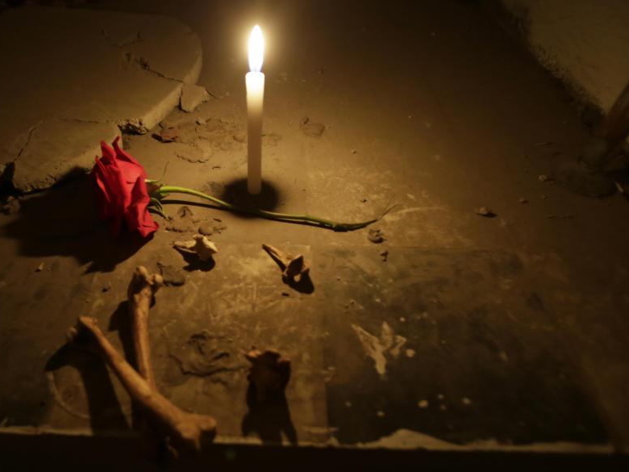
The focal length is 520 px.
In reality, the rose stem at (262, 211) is 0.006 m wide.
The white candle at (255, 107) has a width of 0.016 m.
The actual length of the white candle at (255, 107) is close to 0.180 m.
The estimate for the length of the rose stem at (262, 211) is 0.266 m.
